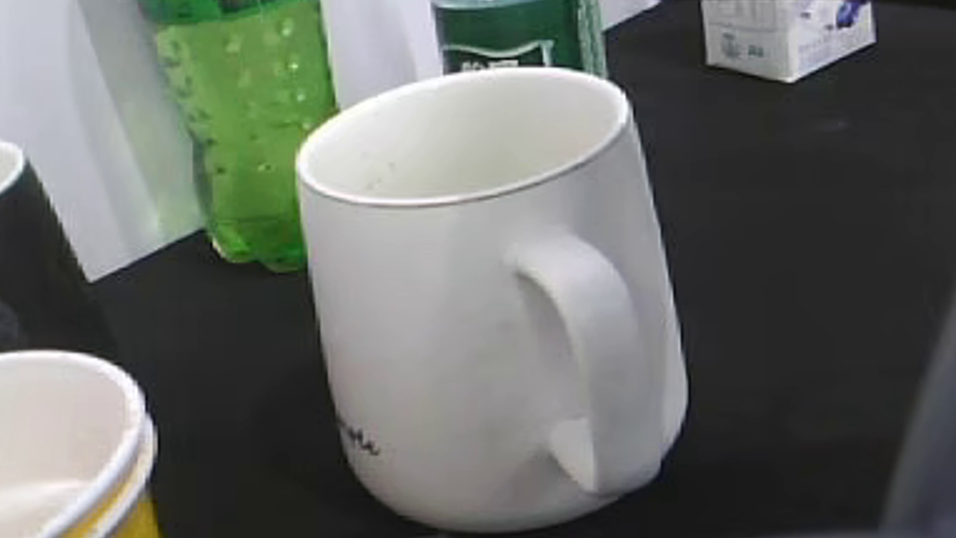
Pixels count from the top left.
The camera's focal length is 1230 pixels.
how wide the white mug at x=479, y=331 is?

Looks like 8.2 cm.

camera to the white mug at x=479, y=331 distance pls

26.6 cm or so.

